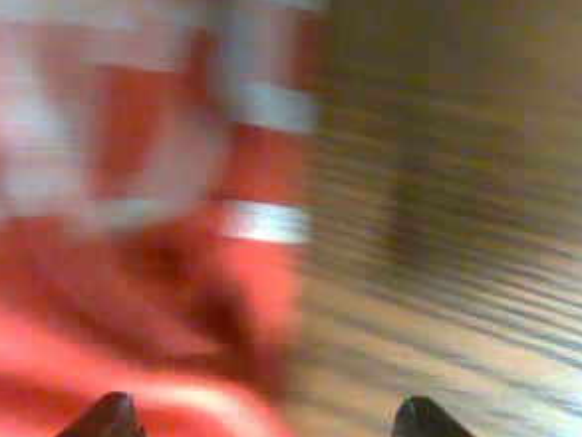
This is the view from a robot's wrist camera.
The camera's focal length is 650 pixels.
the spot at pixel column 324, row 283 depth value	12.3 centimetres.
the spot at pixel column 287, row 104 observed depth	11.6 centimetres.
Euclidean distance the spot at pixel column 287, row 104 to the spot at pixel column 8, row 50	6.0 centimetres.
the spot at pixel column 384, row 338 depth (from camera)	12.2 centimetres.
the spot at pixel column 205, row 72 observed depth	11.7 centimetres.
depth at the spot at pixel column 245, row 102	11.7 centimetres.
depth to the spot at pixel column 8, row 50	12.8 centimetres.
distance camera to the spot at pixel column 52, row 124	13.0 centimetres.
